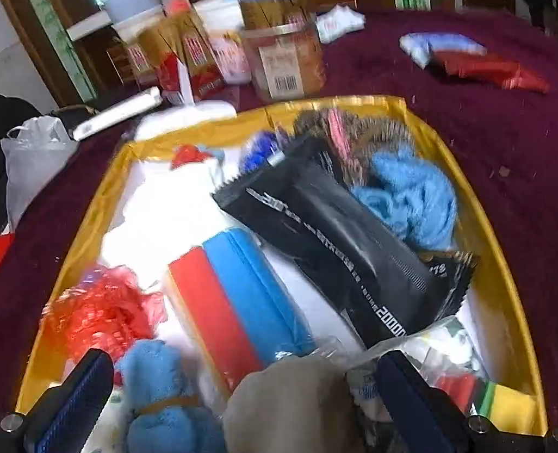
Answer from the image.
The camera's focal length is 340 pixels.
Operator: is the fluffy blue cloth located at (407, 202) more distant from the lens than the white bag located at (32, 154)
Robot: No
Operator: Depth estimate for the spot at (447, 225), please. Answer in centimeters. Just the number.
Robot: 15.2
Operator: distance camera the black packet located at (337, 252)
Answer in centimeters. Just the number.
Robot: 14.5
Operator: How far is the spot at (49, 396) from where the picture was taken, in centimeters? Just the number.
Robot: 6.5
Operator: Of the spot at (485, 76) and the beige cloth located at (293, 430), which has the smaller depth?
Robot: beige cloth located at (293, 430)
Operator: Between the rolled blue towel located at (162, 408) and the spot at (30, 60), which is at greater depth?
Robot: spot at (30, 60)
